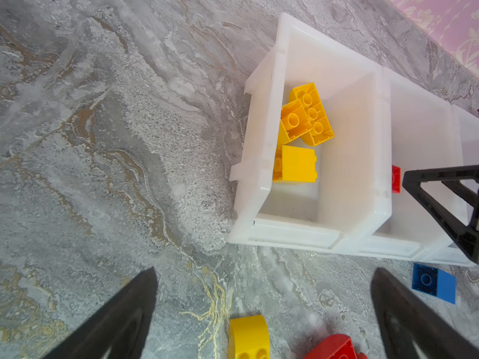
Q: lateral/vertical alignment correction for the yellow lego at (249, 331)
(Unit: cm)
A: 1.1 to the left, then 13.5 down
Q: How much reach is still needed along the approach axis to get level with the yellow lego at (249, 331)? (Unit: cm)
A: 5.3
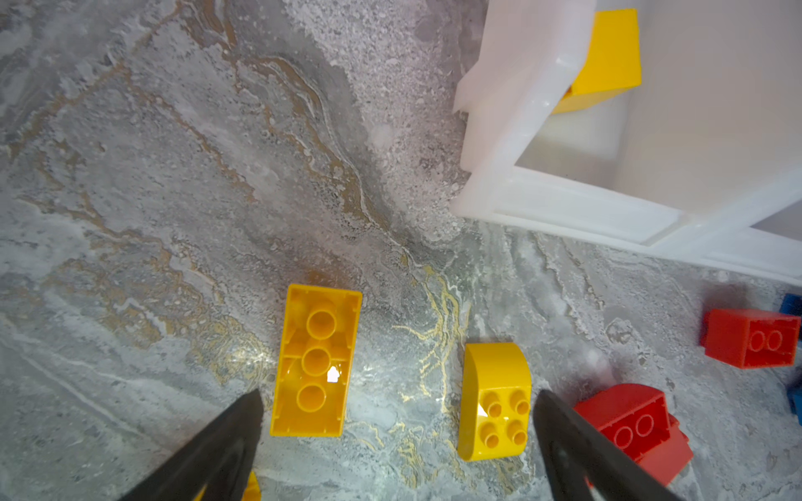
Q: lateral/vertical alignment correction for the yellow lego at (321, 314)
(Unit: cm)
A: 3.3 to the left, then 0.4 up
Q: How much reach is still needed along the approach axis to get level with the yellow lego at (321, 314)? (Unit: cm)
A: 4.1
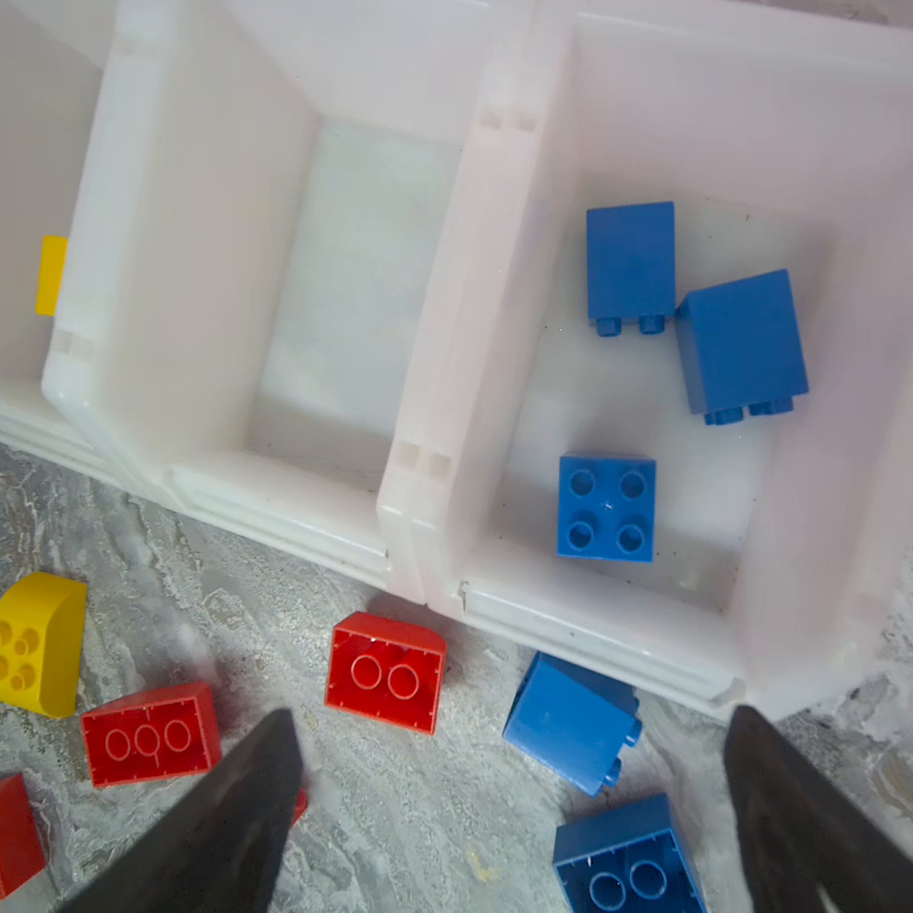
Q: lateral/vertical alignment correction for the studded blue brick at (632, 233)
(Unit: cm)
A: 4.9 to the right, then 6.7 up
Q: How much reach is still needed along the approach axis to get level with the red lego at (389, 657)? (Unit: cm)
A: 8.9
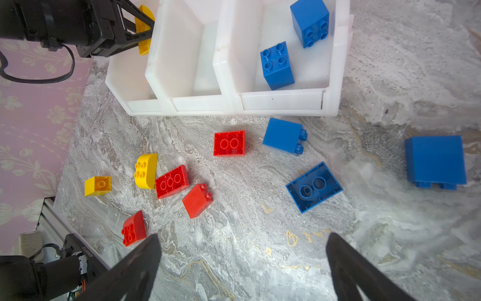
Q: lateral/vertical alignment correction for the blue brick at (274, 57)
(Unit: cm)
A: 4.2 to the right, then 8.6 up
Q: How much reach is still needed along the approach axis to get level with the blue brick at (274, 57)? (Unit: cm)
A: 16.1
